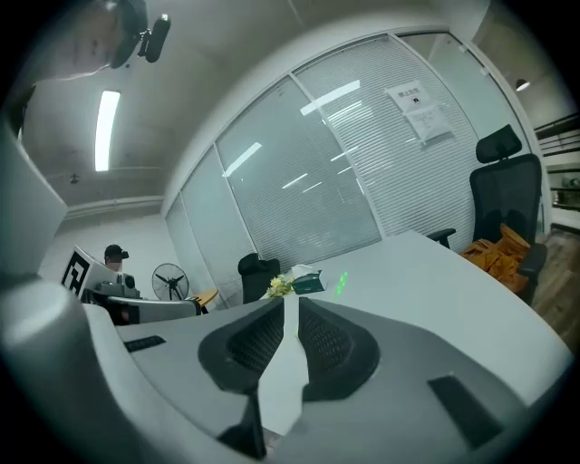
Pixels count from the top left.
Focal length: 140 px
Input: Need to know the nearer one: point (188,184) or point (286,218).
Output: point (286,218)
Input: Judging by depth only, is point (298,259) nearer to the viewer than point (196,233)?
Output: yes
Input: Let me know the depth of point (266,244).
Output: about 4.1 ft
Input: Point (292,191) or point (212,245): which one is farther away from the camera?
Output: point (212,245)
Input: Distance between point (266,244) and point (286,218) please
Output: about 1.1 ft
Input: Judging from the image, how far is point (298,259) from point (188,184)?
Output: about 6.1 ft
